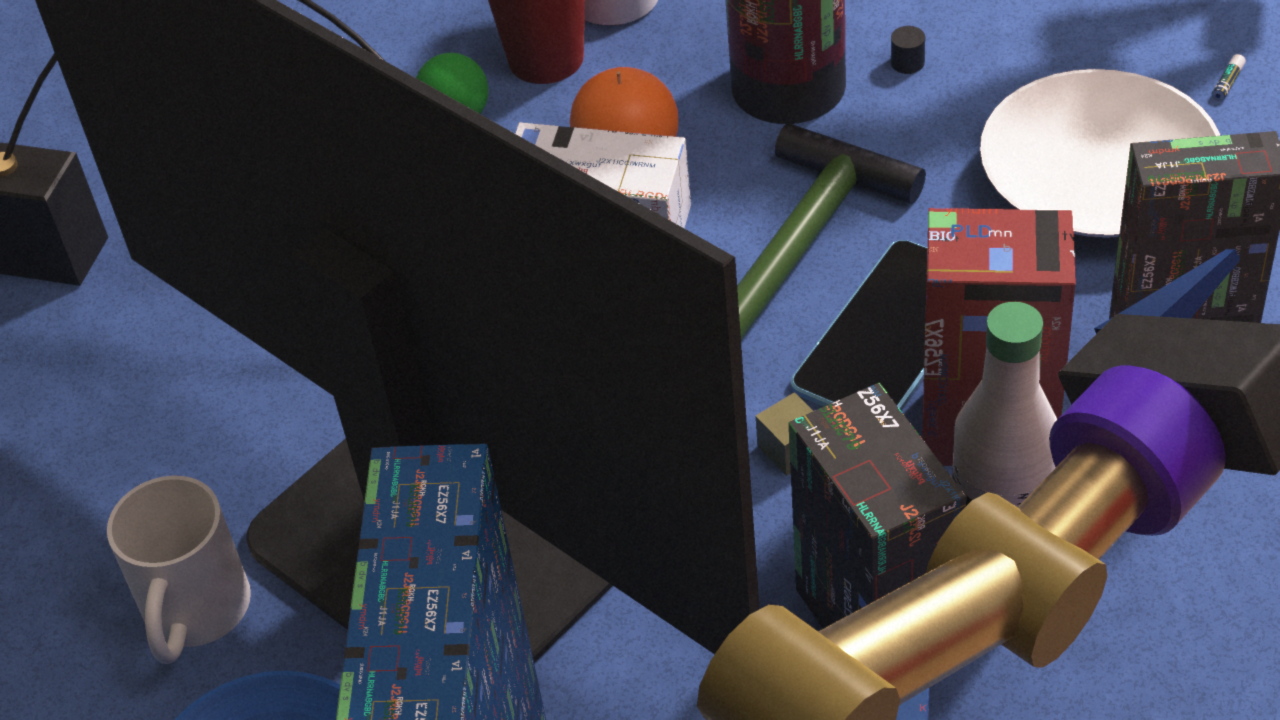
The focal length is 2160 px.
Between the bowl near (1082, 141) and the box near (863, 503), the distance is 0.51 metres.
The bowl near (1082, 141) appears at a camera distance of 1.59 metres.
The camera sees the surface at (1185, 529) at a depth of 1.36 metres.
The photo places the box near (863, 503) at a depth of 1.18 metres.
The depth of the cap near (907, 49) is 1.64 metres.
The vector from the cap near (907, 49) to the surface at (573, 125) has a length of 0.27 metres.
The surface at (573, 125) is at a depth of 1.58 metres.
